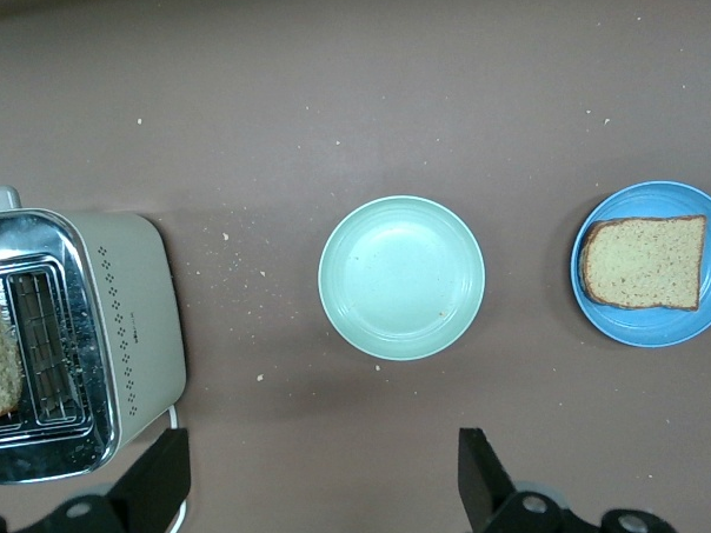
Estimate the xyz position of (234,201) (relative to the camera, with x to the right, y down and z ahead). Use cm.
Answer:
(-15.1, -8.1, 57.0)

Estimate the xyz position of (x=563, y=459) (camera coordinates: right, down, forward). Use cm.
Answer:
(26.8, 24.9, 58.6)

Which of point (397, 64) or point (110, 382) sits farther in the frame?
point (397, 64)

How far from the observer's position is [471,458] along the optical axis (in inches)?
5.17

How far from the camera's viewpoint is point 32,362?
16.51 inches

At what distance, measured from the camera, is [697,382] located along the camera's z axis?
0.57 m

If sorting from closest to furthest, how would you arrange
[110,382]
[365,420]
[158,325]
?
[110,382], [158,325], [365,420]

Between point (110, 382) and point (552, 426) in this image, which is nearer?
point (110, 382)

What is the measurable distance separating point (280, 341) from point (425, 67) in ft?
1.26

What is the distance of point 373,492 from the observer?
598mm

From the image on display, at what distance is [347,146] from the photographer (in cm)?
56.0

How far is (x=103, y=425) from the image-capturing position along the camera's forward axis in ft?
1.35

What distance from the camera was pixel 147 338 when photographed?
1.594 ft

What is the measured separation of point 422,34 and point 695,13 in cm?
32.0

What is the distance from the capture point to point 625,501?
0.59 metres

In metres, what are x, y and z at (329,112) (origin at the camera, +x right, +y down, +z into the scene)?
(-0.032, -0.189, 0.557)

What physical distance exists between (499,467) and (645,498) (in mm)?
623

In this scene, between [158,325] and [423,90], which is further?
[423,90]

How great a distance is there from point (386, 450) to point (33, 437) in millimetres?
388

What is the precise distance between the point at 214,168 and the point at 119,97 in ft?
0.49

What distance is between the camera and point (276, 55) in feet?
1.81

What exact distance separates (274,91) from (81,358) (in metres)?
0.36

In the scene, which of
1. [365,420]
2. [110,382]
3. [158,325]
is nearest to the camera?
[110,382]
